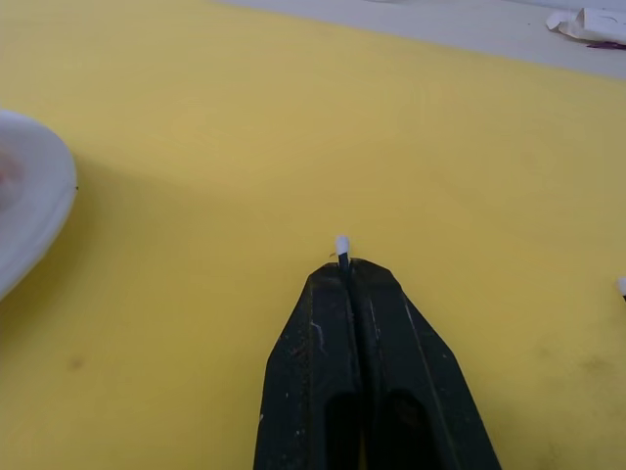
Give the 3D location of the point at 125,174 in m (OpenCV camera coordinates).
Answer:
(-0.062, -0.019, 0.124)

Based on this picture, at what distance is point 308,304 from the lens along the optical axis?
0.250 feet

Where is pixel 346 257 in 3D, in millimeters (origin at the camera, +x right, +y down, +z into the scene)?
(9, 7, 104)

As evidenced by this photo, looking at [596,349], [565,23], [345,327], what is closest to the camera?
[345,327]

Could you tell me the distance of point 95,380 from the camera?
7.8 centimetres

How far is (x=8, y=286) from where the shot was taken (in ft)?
0.269

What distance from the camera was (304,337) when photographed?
2.72 inches

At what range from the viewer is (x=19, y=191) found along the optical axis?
92 mm

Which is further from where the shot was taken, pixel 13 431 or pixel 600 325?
pixel 600 325

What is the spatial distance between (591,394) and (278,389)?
73 millimetres

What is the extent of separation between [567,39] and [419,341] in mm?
395

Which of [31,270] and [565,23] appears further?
[565,23]

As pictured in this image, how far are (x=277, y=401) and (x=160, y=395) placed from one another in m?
0.031

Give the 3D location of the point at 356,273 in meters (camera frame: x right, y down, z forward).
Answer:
(0.010, 0.010, 0.089)

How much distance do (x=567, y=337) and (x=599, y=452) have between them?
0.027 m

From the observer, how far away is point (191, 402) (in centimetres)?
7.5

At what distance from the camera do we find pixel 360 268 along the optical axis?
9.1cm

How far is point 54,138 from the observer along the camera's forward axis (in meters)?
0.110

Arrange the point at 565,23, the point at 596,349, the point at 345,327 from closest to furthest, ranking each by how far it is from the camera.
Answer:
the point at 345,327
the point at 596,349
the point at 565,23

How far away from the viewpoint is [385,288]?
0.080m

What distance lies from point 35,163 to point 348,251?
88 mm

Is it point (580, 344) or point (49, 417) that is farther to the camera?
point (580, 344)
